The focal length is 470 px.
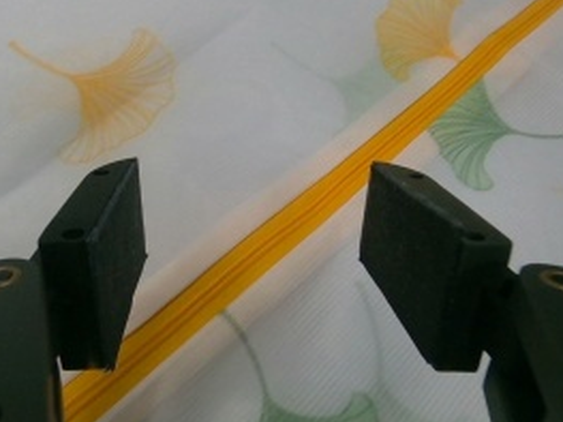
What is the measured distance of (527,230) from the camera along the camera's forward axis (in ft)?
0.555

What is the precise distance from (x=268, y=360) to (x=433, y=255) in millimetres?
66

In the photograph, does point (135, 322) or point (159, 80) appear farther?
point (159, 80)

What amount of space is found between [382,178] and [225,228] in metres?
0.061

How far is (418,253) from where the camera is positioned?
91 mm

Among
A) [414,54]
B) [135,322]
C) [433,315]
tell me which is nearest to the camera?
[433,315]

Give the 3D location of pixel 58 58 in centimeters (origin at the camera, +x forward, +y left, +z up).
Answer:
(17.0, 8.6, 5.9)

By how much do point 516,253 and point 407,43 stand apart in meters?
0.095

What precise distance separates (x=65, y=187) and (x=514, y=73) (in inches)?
7.19

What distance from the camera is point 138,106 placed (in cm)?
16.6

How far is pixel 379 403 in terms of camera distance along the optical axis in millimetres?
134

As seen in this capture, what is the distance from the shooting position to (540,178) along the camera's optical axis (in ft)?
0.592

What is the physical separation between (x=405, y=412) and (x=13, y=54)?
0.601ft

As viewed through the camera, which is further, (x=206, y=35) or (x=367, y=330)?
(x=206, y=35)

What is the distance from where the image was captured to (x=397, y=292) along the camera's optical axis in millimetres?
97

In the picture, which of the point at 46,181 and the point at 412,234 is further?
the point at 46,181

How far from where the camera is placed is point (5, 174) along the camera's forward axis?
0.145 meters

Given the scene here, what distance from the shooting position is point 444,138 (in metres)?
0.182

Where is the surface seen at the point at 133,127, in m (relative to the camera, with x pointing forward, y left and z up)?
(0.161, 0.053, 0.030)

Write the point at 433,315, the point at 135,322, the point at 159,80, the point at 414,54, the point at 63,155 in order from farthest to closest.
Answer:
the point at 414,54 > the point at 159,80 > the point at 63,155 > the point at 135,322 > the point at 433,315

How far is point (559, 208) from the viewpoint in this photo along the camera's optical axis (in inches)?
6.91

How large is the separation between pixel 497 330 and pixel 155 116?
0.423ft

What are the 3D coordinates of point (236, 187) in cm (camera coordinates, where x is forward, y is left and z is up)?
(15.7, 1.6, 0.8)
